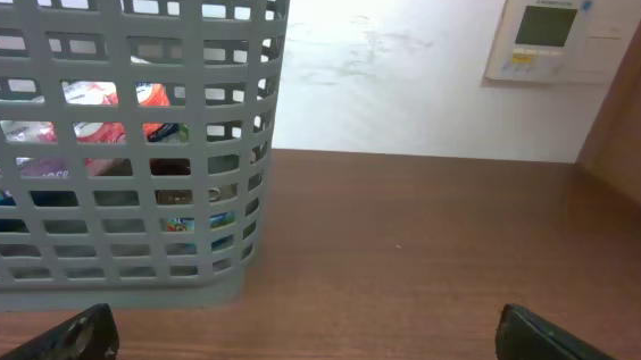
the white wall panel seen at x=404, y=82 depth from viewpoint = 587 mm.
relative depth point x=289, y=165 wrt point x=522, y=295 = 207 mm.
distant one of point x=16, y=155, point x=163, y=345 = Point x=163, y=345.
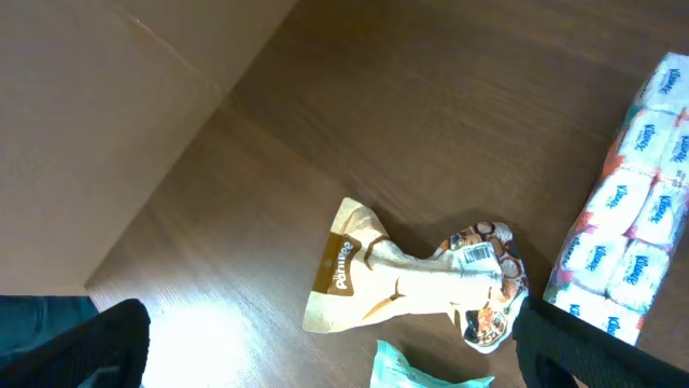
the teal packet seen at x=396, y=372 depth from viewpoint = 335 mm.
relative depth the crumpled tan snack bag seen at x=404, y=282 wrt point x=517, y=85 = -56 mm.
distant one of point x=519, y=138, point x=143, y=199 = Point x=143, y=199.
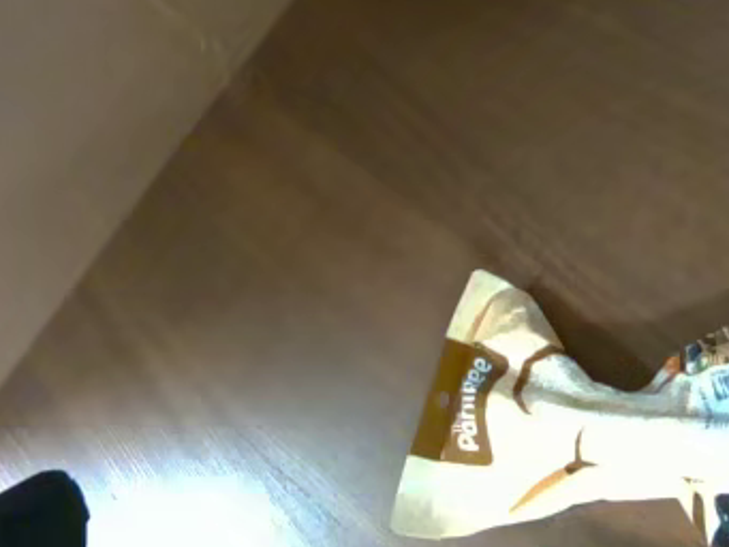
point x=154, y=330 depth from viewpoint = 561 mm.
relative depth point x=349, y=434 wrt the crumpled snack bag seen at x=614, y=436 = 120 mm.
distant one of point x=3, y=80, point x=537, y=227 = Point x=3, y=80.
